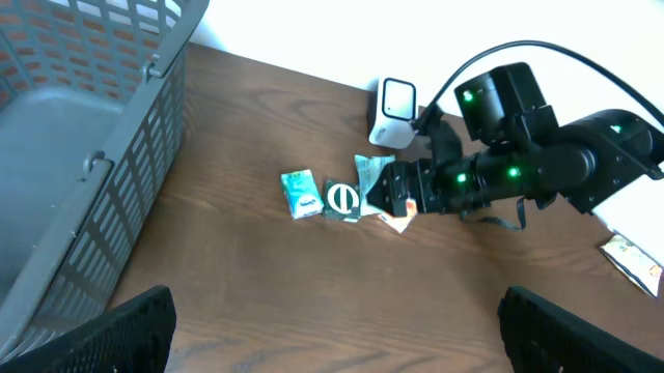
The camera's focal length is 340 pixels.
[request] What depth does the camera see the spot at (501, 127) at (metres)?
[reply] 0.321 m
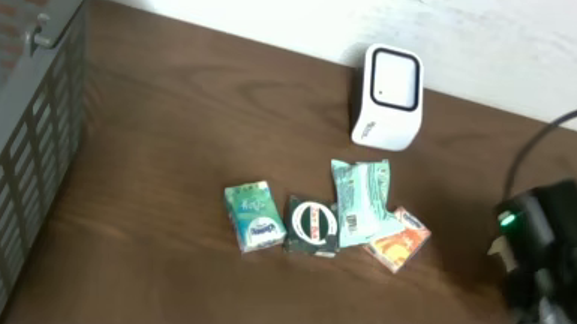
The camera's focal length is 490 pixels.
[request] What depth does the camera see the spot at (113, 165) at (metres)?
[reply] 0.567 m
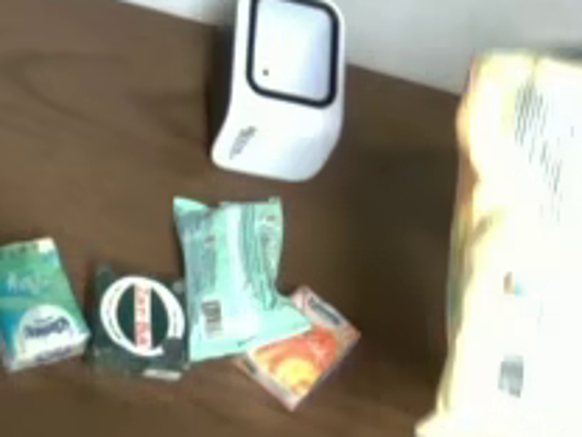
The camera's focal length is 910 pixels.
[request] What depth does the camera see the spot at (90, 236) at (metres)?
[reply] 0.607 m
